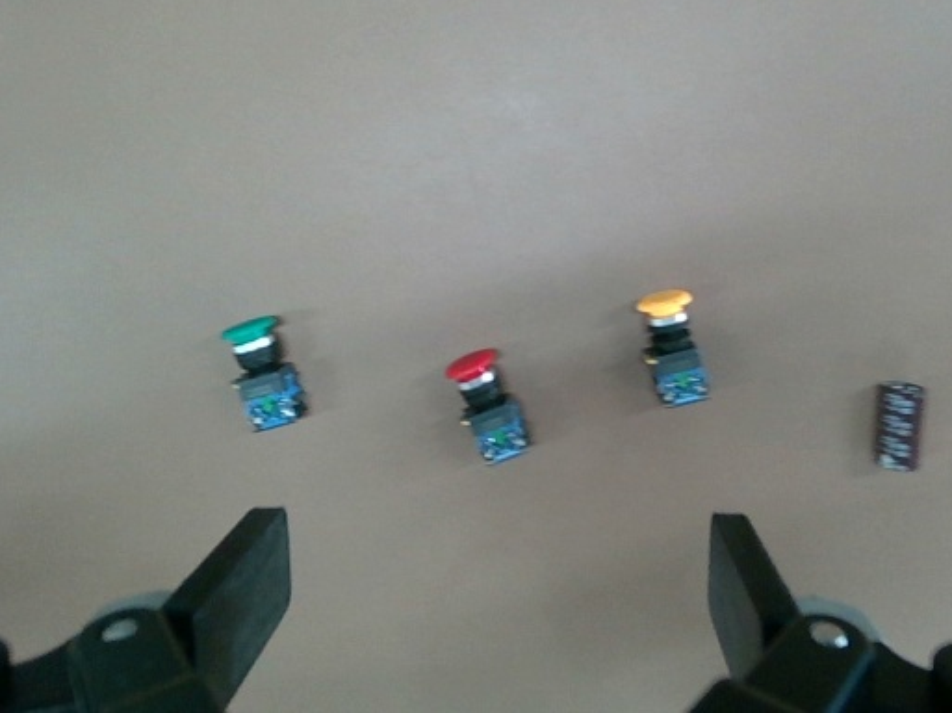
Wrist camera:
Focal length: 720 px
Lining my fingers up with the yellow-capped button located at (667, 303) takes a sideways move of 0.094 meters to the right.
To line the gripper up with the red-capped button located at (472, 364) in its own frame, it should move 0.044 meters to the left and 0.049 meters down.
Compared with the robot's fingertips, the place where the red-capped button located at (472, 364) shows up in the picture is higher.
